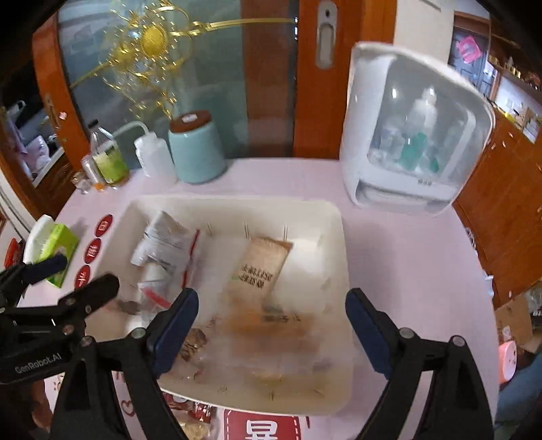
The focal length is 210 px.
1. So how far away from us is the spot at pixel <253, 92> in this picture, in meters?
It's 0.380 m away.
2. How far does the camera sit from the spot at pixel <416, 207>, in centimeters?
It's about 34.4 cm away.
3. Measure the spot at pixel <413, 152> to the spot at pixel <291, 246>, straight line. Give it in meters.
Estimated: 0.265 m.
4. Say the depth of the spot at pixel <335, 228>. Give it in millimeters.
251 mm or so.
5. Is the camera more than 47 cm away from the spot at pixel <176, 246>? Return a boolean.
false
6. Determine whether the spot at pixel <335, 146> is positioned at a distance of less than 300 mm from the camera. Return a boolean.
false
